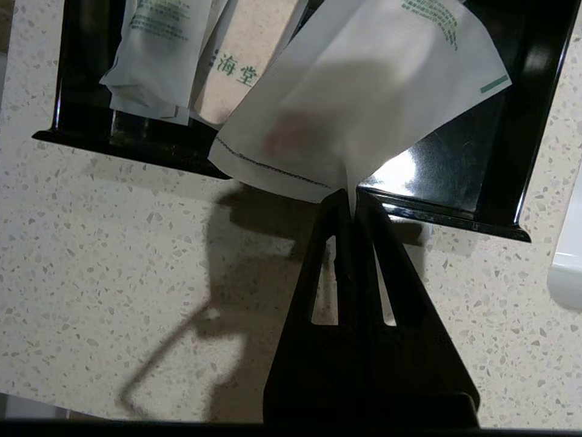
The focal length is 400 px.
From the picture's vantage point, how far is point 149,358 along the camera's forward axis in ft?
0.770

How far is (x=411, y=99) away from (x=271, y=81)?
0.151 feet

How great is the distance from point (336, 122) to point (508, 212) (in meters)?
0.089

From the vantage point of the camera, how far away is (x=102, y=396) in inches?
9.48

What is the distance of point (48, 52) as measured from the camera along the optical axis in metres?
0.226

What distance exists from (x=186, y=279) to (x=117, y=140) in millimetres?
83

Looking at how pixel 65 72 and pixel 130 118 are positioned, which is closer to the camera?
pixel 65 72

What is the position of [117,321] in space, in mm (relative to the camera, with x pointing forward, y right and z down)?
(235, -100, 60)

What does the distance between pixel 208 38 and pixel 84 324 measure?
0.175 m

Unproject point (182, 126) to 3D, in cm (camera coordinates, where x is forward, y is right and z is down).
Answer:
(20.9, -5.6, -4.7)

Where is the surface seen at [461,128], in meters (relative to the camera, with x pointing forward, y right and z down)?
(0.195, 0.086, -0.046)

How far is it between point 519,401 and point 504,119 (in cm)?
15.4

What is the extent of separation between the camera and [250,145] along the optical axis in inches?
5.34

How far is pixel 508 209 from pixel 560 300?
82 mm

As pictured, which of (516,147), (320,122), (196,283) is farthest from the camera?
(196,283)

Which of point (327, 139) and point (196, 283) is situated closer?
point (327, 139)

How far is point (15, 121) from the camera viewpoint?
23.2cm

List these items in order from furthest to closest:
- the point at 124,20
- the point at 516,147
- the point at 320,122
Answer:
1. the point at 124,20
2. the point at 516,147
3. the point at 320,122

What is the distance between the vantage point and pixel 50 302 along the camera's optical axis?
0.786 ft

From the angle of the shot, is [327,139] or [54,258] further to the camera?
[54,258]

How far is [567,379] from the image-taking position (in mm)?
204

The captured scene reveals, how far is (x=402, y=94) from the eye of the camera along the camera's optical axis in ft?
0.408

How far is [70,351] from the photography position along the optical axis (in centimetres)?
24.1
